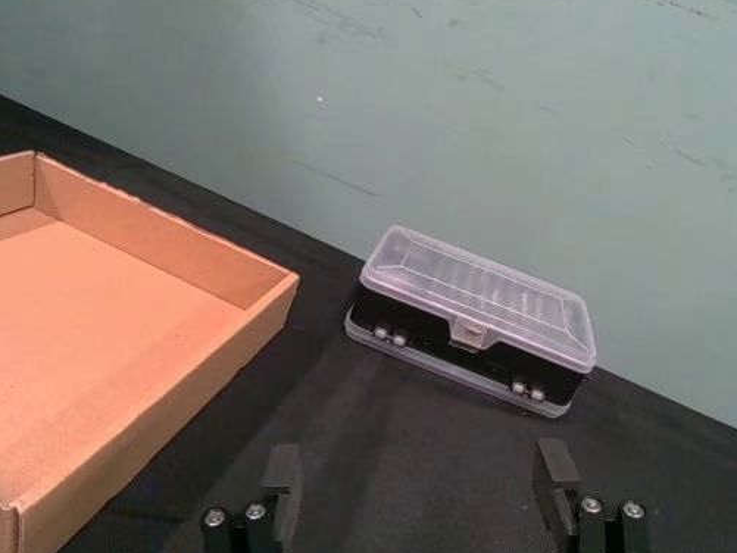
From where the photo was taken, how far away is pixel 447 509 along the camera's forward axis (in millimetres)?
286

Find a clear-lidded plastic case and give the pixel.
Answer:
(475, 316)

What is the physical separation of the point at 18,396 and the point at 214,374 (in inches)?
3.34

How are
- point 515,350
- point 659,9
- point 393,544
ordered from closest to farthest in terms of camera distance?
point 393,544
point 515,350
point 659,9

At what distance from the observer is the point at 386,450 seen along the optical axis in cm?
30.7

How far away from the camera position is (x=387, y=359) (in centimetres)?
37.5

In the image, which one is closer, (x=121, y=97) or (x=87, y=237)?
(x=87, y=237)

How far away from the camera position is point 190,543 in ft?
0.75

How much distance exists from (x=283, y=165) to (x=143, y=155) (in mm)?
231

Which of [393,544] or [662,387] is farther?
[662,387]

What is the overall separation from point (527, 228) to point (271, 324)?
43.7cm

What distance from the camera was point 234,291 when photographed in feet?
1.20

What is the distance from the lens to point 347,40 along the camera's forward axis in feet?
2.23

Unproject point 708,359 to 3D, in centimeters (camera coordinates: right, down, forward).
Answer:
(40.1, 9.8, 67.7)

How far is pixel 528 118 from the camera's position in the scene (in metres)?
0.64

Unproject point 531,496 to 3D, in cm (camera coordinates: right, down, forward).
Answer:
(8.7, 11.8, 31.0)

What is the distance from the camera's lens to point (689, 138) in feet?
1.95

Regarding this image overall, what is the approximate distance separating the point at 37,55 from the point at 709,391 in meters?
1.03
